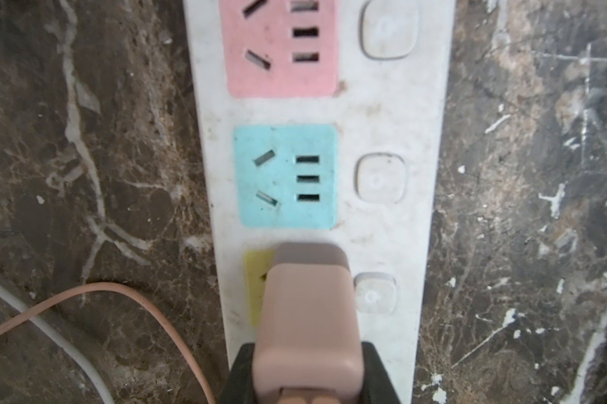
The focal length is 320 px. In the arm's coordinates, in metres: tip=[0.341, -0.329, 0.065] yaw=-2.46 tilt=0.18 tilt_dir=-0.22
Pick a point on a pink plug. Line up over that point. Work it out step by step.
Pink plug: pixel (308, 312)
Where the gripper would land: (315, 254)
Offset right in the image ≈ 0.003 m
Offset up in the image ≈ 0.022 m, after correcting for the viewing angle (in raw pixels, the point is below the landing spot)
Image right, in the arm's axes = (cos(yaw), sin(yaw)) = (cos(-2.46), sin(-2.46)) = (-0.777, -0.630)
Image up, in the arm's axes = (-sin(yaw), cos(yaw)) = (0.630, -0.777)
Move = offset right × image right + offset up × image up = 0.003 × (-0.777, -0.630) + 0.022 × (0.630, -0.777) = (0.012, -0.019) m
Target = tip + move = (0.341, -0.329) + (0.012, -0.019) = (0.353, -0.348) m
Distance to move = √(0.012² + (-0.019)²) = 0.022 m
Already lined up (within 0.02 m)? 0.022 ≥ 0.02, so no
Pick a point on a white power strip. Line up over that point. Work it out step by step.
White power strip: pixel (395, 116)
Where the gripper would land: (315, 254)
Offset right in the image ≈ 0.026 m
Offset up in the image ≈ 0.064 m
Image right, in the arm's axes = (cos(yaw), sin(yaw)) = (cos(-2.46), sin(-2.46)) = (-0.777, -0.630)
Image up, in the arm's axes = (-sin(yaw), cos(yaw)) = (0.630, -0.777)
Move = offset right × image right + offset up × image up = 0.026 × (-0.777, -0.630) + 0.064 × (0.630, -0.777) = (0.020, -0.066) m
Target = tip + move = (0.341, -0.329) + (0.020, -0.066) = (0.361, -0.395) m
Distance to move = √(0.020² + (-0.066)²) = 0.069 m
Already lined up (within 0.02 m)? 0.069 ≥ 0.02, so no
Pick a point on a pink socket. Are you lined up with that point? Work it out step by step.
Pink socket: pixel (277, 29)
Where the gripper would land: (315, 254)
Offset right in the image ≈ -0.009 m
Offset up in the image ≈ 0.087 m
Image right, in the arm's axes = (cos(yaw), sin(yaw)) = (cos(-2.46), sin(-2.46)) = (-0.777, -0.630)
Image up, in the arm's axes = (-sin(yaw), cos(yaw)) = (0.630, -0.777)
Move = offset right × image right + offset up × image up = -0.009 × (-0.777, -0.630) + 0.087 × (0.630, -0.777) = (0.062, -0.062) m
Target = tip + move = (0.341, -0.329) + (0.062, -0.062) = (0.403, -0.391) m
Distance to move = √(0.062² + (-0.062)²) = 0.088 m
Lined up (within 0.02 m)? 0.088 ≥ 0.02, so no
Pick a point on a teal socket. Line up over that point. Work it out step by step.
Teal socket: pixel (284, 175)
Where the gripper would land: (315, 254)
Offset right in the image ≈ -0.008 m
Offset up in the image ≈ 0.045 m
Image right, in the arm's axes = (cos(yaw), sin(yaw)) = (cos(-2.46), sin(-2.46)) = (-0.777, -0.630)
Image up, in the arm's axes = (-sin(yaw), cos(yaw)) = (0.630, -0.777)
Move = offset right × image right + offset up × image up = -0.008 × (-0.777, -0.630) + 0.045 × (0.630, -0.777) = (0.035, -0.030) m
Target = tip + move = (0.341, -0.329) + (0.035, -0.030) = (0.376, -0.359) m
Distance to move = √(0.035² + (-0.030)²) = 0.046 m
Already lined up (within 0.02 m)? 0.046 ≥ 0.02, so no
